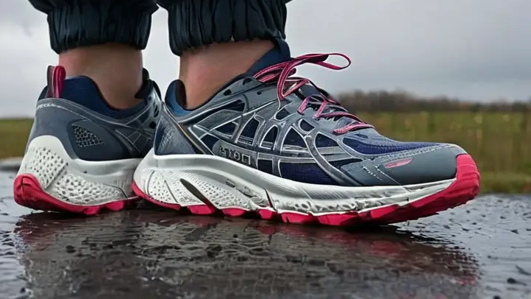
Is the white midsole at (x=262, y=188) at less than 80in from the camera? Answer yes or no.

yes

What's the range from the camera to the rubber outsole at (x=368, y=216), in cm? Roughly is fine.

roughly 73cm

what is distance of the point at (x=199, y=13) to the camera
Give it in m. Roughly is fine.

roughly 0.82m

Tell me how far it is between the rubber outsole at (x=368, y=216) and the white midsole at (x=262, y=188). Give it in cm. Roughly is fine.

roughly 10cm

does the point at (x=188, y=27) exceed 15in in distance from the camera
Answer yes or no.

yes

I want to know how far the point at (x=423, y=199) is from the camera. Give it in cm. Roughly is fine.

roughly 71cm

